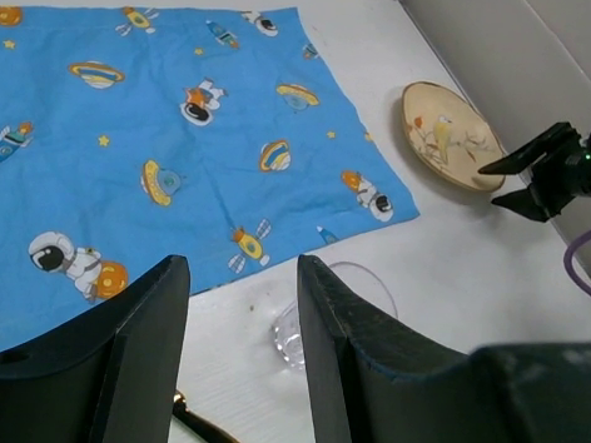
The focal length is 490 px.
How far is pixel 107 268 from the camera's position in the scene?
408 mm

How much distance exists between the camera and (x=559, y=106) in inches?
31.96

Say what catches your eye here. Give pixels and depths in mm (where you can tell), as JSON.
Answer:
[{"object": "plate", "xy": [445, 134], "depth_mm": 760}, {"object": "cloth", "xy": [105, 117], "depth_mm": 477}, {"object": "glass", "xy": [289, 338]}]

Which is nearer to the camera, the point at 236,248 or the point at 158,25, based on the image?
the point at 236,248

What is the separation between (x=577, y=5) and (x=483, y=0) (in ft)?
0.514

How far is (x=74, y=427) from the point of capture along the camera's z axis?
0.191 feet

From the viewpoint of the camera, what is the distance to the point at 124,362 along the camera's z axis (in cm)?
7.9

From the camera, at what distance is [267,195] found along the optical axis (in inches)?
20.90

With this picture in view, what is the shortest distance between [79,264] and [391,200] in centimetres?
38.5

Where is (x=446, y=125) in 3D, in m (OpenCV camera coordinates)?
(0.232, -0.149, 0.772)

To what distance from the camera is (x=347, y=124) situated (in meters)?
0.659

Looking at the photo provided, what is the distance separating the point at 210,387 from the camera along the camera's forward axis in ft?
1.337

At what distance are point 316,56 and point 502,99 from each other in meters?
0.374

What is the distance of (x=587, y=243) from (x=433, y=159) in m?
0.319

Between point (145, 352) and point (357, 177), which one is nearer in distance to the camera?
point (145, 352)

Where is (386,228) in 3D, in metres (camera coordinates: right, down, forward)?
(0.109, 0.008, 0.606)

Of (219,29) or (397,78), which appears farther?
(397,78)

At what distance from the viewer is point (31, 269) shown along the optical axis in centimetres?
37.7
